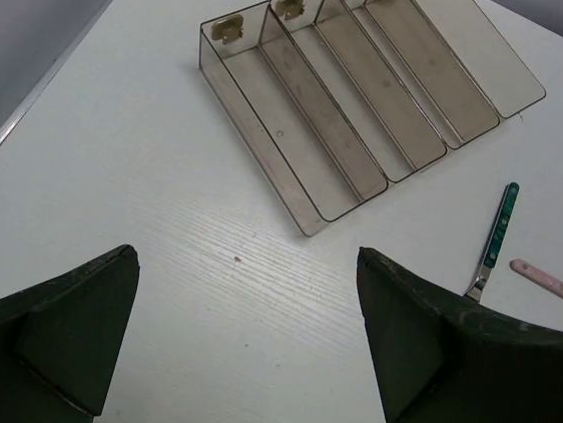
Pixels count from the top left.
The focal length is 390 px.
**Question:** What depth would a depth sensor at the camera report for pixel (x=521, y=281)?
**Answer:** roughly 0.444m

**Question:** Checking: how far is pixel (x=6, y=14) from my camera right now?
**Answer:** roughly 0.356m

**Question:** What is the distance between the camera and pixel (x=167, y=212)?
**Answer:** roughly 0.378m

